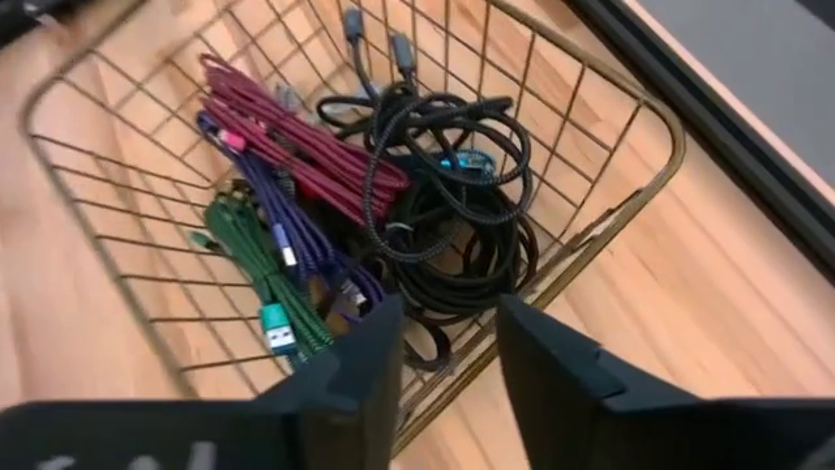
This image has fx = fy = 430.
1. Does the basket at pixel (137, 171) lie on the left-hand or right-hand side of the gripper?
Left.
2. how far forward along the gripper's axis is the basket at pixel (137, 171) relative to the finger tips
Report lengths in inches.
10.9 in.
